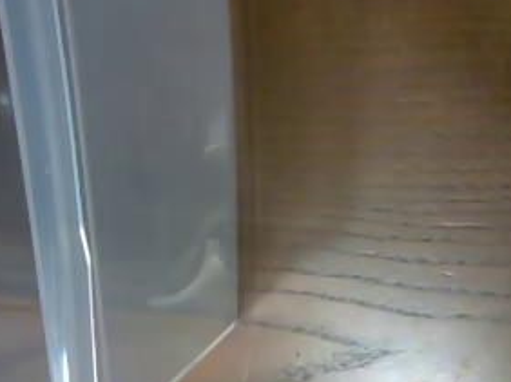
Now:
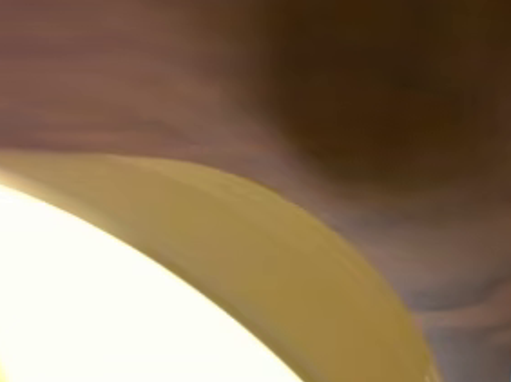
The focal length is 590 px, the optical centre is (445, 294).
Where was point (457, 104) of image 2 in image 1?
out of view
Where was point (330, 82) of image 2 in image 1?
out of view
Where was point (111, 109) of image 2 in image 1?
out of view
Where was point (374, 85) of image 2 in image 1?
out of view
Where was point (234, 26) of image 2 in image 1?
out of view
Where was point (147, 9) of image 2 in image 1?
out of view
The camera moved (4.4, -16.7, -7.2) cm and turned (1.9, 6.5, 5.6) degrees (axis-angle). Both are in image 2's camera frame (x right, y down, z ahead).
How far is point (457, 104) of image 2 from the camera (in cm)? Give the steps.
Match in image 1: out of view, so can't triangulate
Estimated depth ≈ 20.9 cm
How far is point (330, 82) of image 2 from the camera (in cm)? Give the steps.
Match in image 1: out of view, so can't triangulate
Estimated depth ≈ 20.7 cm
